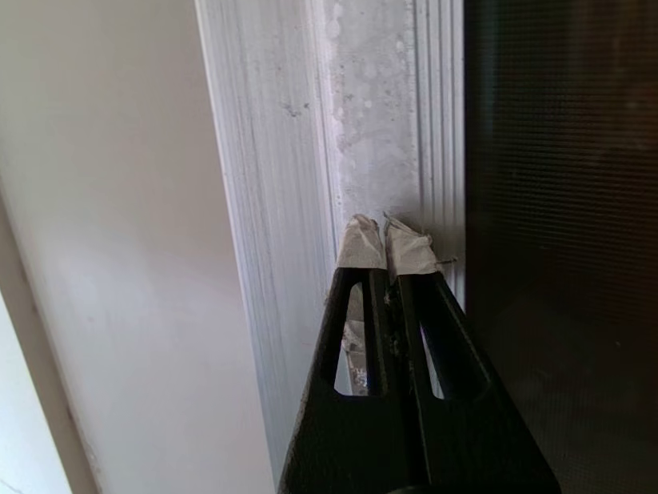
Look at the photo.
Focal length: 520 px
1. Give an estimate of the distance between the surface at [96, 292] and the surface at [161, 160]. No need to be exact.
23 cm
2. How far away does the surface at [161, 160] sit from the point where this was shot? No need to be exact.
43 cm
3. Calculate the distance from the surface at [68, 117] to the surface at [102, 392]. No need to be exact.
37 cm
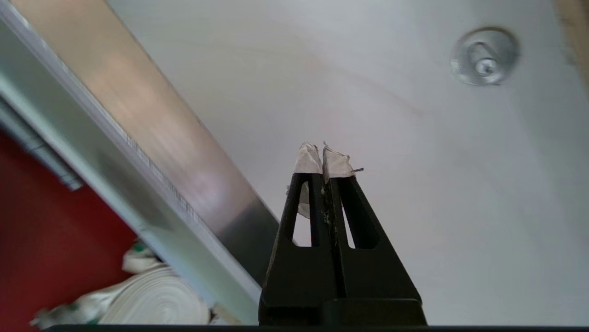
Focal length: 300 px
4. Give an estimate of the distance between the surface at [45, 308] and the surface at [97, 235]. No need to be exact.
16 cm
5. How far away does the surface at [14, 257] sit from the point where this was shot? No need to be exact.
57 cm
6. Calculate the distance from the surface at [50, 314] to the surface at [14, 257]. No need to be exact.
13 cm
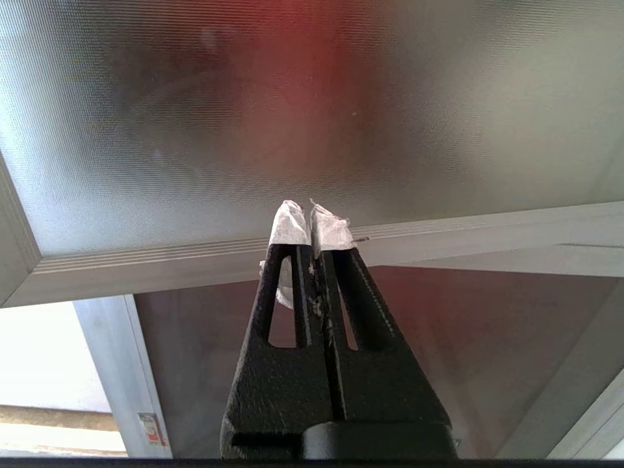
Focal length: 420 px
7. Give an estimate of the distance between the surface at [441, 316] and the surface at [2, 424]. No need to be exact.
110 cm
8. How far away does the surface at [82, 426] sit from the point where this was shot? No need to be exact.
96 cm
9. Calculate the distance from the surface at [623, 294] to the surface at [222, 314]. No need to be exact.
39 cm
